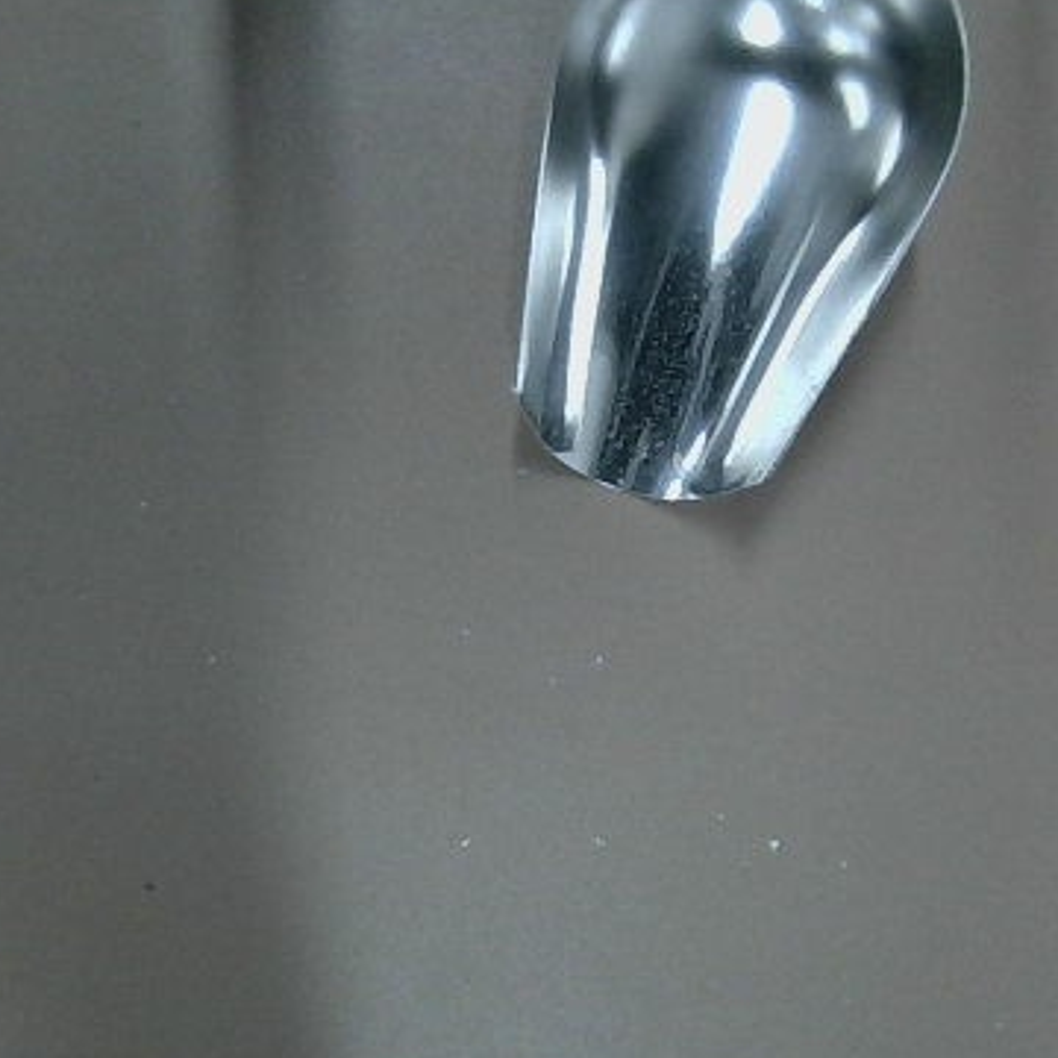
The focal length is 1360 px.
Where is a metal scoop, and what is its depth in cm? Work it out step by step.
Pixel: (742, 213)
Endpoints: (536, 179), (921, 227)
Size in pixels = sqrt((921 - 536)^2 + (227 - 179)^2) = 388 px
True size: about 9.6 cm
Distance from the camera = focal length * true size / size in pixels = 1360 * 9.6 / 388 = 33.6 cm
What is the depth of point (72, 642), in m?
0.352
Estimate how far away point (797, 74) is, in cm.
33.1
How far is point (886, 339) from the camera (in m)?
0.362
